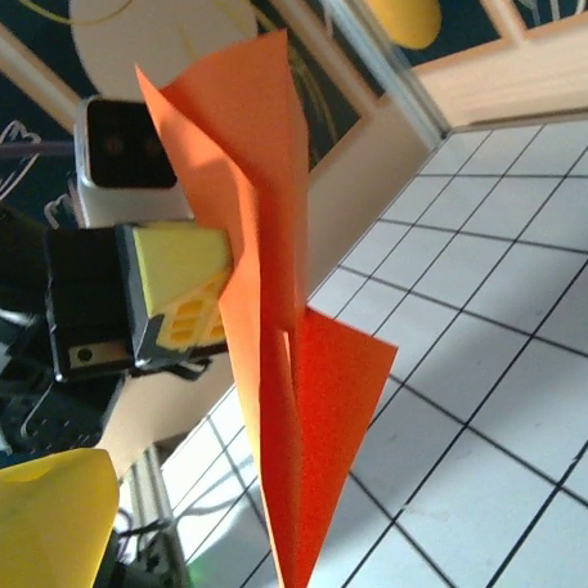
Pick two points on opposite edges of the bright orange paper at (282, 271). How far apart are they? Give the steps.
True span: about 15.5 cm
Opposite edges: (221, 53), (342, 484)
Apparent span = sqrt((342 - 221)^2 + (484 - 53)^2) = 448 px
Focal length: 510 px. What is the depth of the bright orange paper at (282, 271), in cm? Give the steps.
Depth = focal length * true span / apparent span = 510 * 15.5 / 448 = 17.6 cm
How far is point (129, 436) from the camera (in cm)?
79.6
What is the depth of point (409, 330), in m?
0.577
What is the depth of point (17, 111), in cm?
65.9
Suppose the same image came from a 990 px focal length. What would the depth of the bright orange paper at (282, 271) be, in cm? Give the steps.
Depth = focal length * true span / apparent span = 990 * 15.5 / 448 = 34.3 cm
